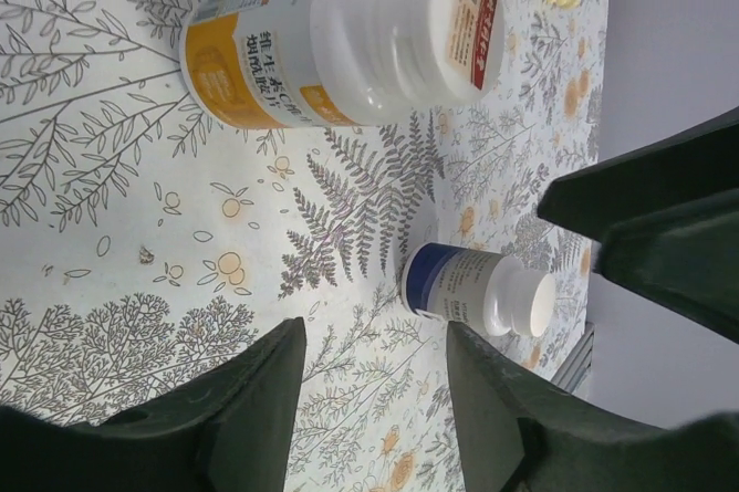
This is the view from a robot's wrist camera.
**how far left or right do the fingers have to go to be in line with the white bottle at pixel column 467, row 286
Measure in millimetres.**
53 millimetres right.

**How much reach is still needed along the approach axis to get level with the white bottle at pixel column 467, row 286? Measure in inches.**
Around 3.6 inches.

